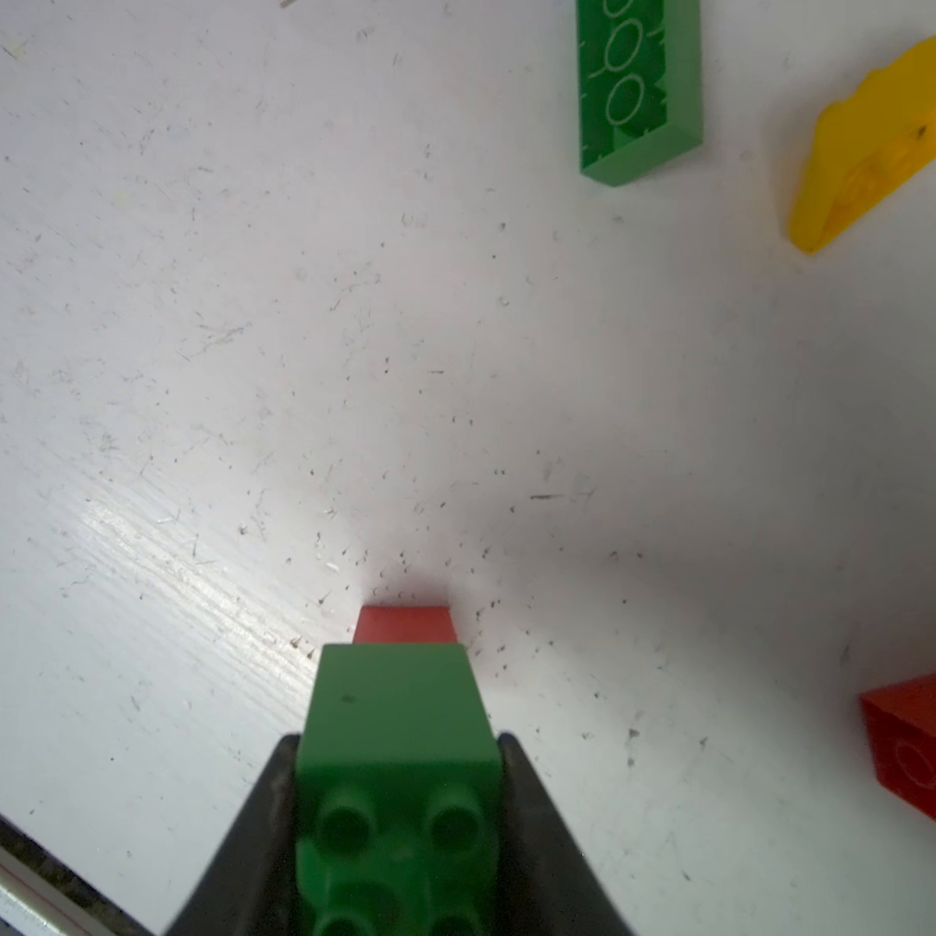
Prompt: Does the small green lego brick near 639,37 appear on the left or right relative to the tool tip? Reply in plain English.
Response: To reach the small green lego brick near 639,37, the hand has to go right.

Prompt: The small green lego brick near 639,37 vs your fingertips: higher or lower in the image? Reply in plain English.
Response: The small green lego brick near 639,37 is higher in the image.

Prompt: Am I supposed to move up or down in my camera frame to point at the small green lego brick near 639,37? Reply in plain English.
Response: For the fingers to point right at the small green lego brick near 639,37, the wrist-cam view says move up.

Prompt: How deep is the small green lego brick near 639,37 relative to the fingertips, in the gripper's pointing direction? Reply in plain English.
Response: Counting only the direction the gripper points, the small green lego brick near 639,37 is ahead of the jaw tips by 0.139 m.

